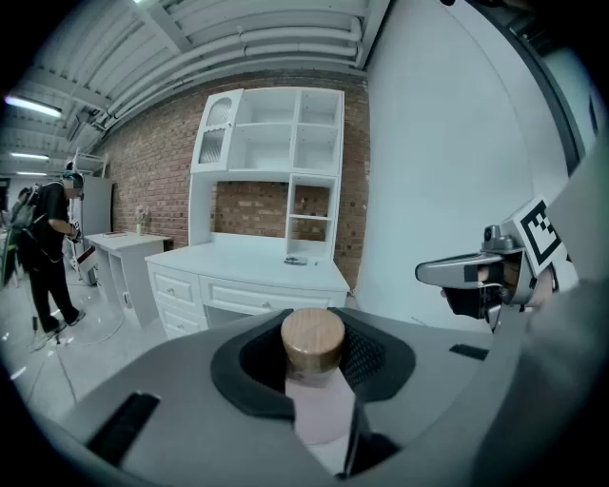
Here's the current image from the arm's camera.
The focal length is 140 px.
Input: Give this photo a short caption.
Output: White desk against a brick wall
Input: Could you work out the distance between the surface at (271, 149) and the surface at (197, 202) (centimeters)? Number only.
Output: 68.4
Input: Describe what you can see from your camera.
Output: A wooden-topped object is at the gripper in the foreground, with a white desk and hutch against a brick wall behind it, another gripper device with a black-and-white marker on the right, and a person standing on the left.
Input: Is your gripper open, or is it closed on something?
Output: It's closed on an object with a round wooden top.
